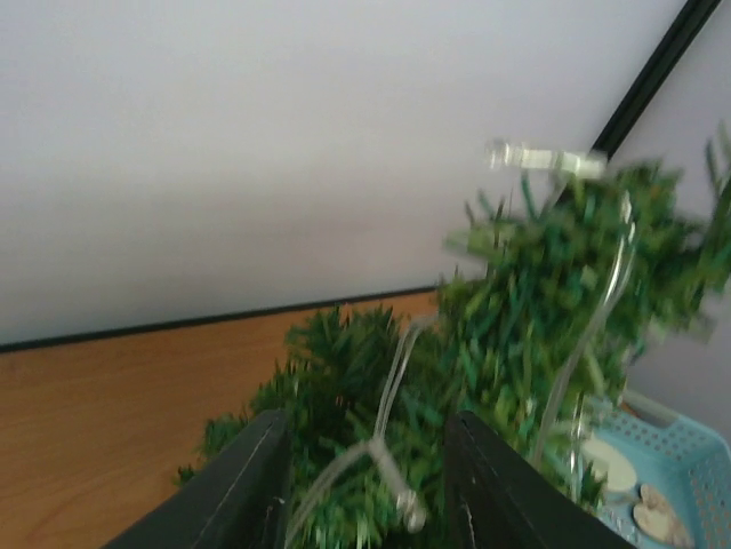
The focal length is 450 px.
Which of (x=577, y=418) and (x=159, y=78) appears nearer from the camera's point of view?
(x=577, y=418)

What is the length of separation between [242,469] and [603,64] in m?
0.77

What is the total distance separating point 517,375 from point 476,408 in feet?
0.05

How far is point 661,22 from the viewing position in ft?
2.12

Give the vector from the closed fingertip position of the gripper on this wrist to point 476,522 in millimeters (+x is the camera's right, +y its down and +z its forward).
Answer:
(18, 6, -22)

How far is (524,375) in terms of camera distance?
0.392ft

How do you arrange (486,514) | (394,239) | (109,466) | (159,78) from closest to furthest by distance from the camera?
1. (486,514)
2. (159,78)
3. (109,466)
4. (394,239)

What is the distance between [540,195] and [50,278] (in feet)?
2.47

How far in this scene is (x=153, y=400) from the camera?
1.627 feet

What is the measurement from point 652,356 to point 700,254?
2.599 feet

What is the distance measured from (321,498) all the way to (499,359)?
7.4cm

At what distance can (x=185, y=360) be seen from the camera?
1.801 ft

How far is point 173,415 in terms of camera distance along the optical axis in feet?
1.61

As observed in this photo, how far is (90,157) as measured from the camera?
416mm

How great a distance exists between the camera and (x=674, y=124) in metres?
0.69

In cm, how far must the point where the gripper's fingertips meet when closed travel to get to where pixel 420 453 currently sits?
5.7

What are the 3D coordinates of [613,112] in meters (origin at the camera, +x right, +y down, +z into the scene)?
(0.422, -0.273, 0.741)

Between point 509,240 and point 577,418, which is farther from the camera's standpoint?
point 577,418

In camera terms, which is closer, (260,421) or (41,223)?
(260,421)

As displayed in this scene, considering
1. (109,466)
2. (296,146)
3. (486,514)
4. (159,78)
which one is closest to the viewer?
(486,514)

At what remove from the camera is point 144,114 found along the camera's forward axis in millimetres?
412

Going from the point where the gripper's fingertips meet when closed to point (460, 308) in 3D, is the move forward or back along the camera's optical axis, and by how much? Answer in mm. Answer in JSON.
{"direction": "forward", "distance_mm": 25}

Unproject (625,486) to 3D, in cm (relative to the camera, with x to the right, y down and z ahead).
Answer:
(34.2, 27.3, 57.3)

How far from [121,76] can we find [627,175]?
0.42 meters

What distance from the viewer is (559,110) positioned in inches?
26.55

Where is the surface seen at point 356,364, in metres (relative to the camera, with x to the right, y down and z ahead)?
(-0.002, 0.039, 0.197)

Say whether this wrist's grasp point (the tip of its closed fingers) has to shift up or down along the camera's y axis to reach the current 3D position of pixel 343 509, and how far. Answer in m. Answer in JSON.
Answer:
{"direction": "down", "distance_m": 0.041}
